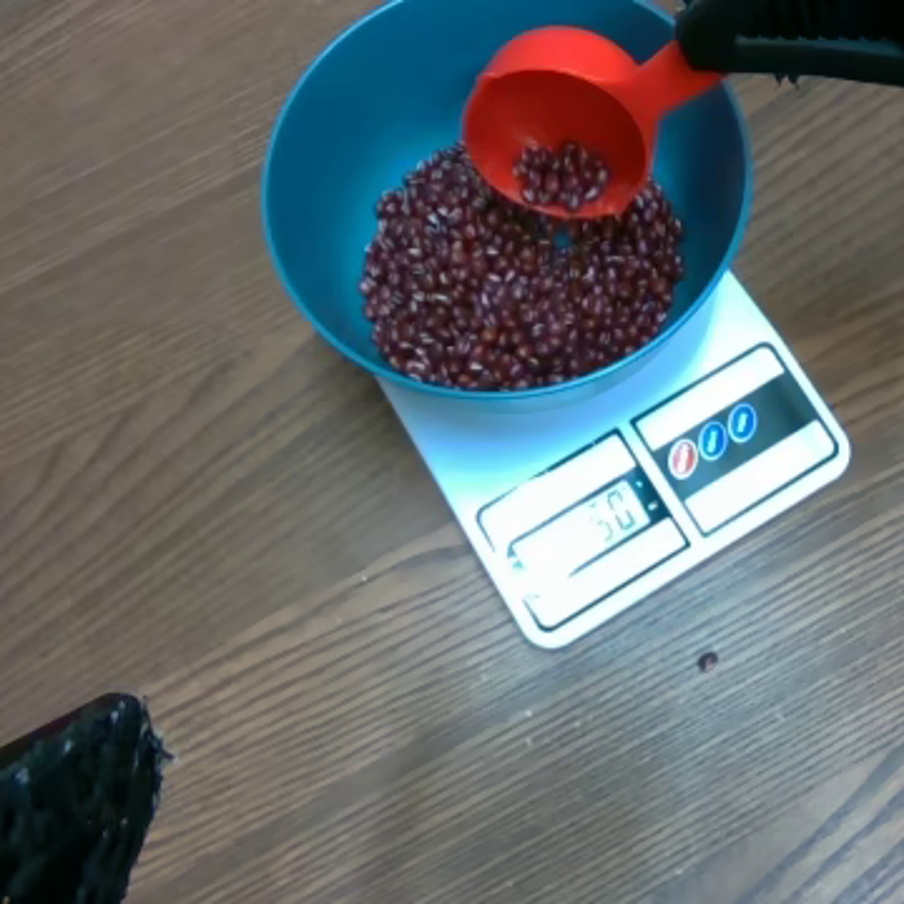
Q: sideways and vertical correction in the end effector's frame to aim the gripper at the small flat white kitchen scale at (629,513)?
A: The in-plane displacement from the gripper axis to the small flat white kitchen scale at (629,513) amounts to 29 millimetres right and 92 millimetres down.
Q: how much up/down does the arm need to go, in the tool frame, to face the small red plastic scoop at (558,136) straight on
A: You need 47 millimetres up.
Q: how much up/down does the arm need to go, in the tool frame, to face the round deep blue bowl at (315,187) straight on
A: You need 28 millimetres up.
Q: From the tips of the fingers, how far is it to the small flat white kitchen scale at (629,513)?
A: The gap is 232 millimetres.
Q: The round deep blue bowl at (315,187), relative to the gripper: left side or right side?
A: For the round deep blue bowl at (315,187), it's left.
